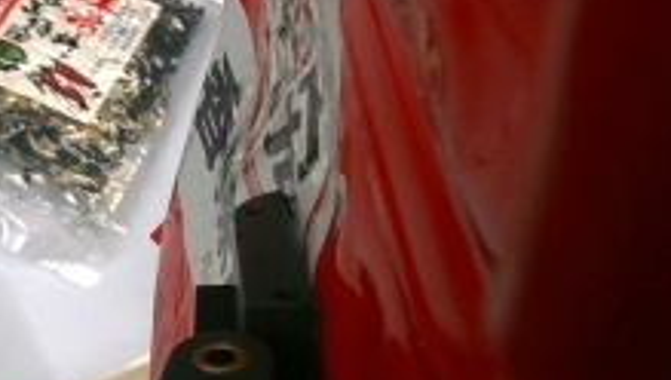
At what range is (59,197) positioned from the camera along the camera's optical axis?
346 mm

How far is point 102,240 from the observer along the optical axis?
0.357 m

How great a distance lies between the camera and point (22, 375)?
0.307m

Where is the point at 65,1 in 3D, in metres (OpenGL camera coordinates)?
(-0.176, 0.124, -0.415)

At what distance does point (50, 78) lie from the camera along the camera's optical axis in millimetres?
377

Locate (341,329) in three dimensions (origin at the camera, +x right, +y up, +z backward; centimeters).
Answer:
(0.0, -1.7, -8.2)

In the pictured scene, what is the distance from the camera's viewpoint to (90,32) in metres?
0.409

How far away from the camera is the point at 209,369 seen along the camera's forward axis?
70mm

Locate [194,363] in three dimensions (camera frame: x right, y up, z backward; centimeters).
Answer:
(-1.5, -1.9, -7.0)

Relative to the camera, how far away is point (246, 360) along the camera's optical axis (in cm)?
7.1

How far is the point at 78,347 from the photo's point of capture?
1.062 feet

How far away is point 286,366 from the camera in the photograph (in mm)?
83
